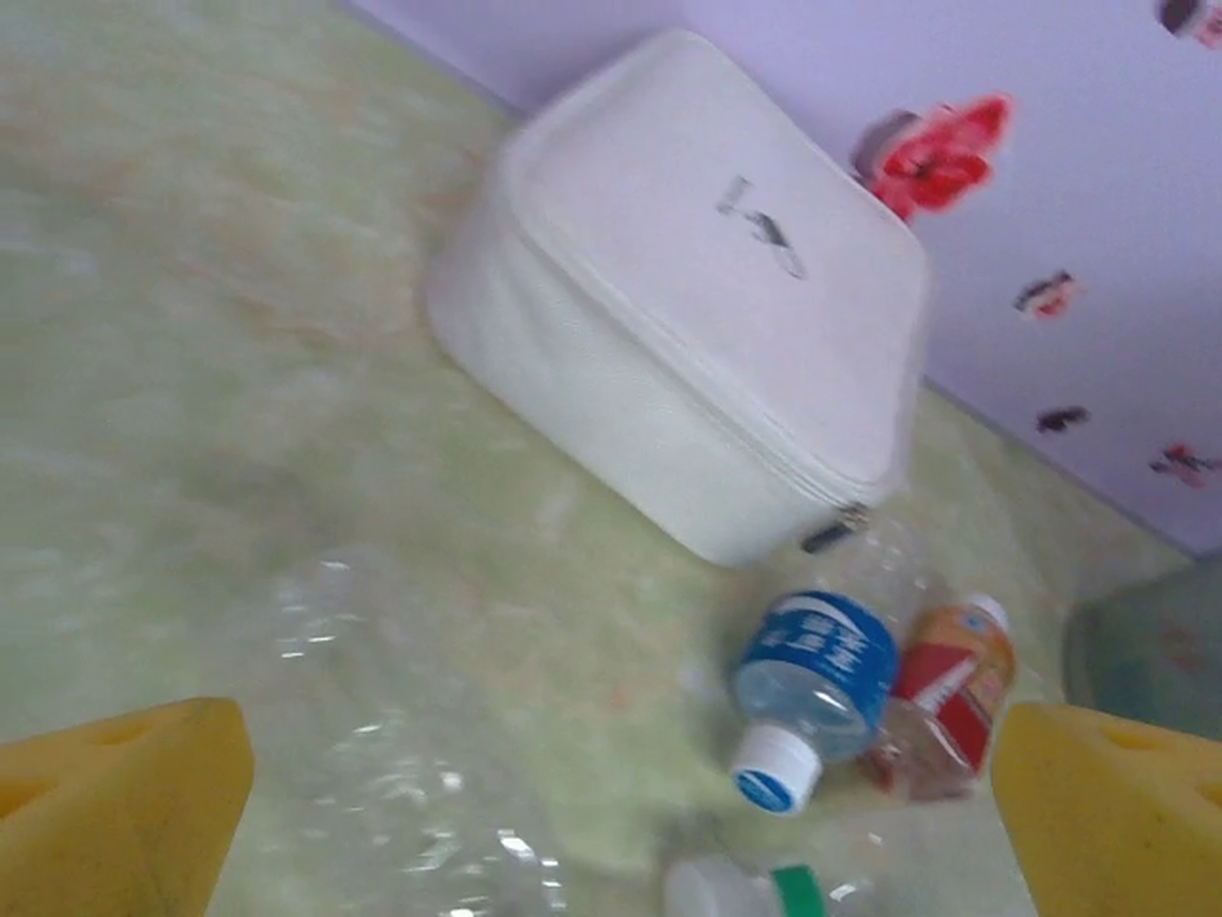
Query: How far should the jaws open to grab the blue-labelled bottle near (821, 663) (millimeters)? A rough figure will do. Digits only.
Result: 59
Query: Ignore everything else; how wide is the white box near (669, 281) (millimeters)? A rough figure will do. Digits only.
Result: 221
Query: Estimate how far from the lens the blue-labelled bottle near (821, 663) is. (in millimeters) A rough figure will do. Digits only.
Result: 310
